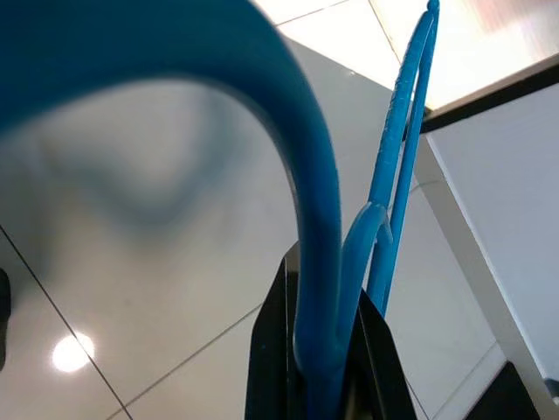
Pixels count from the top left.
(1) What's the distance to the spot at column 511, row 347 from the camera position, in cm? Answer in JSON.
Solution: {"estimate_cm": 100.9}
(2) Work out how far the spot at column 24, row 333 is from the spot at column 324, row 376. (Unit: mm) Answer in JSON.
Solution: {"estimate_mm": 728}
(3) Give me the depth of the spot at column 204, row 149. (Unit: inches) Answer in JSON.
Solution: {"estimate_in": 32.0}
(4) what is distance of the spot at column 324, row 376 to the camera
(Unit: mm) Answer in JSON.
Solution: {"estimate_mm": 67}
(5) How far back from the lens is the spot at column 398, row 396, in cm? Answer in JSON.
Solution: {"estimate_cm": 6.4}
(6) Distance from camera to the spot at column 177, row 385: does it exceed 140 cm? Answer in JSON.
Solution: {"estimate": false}
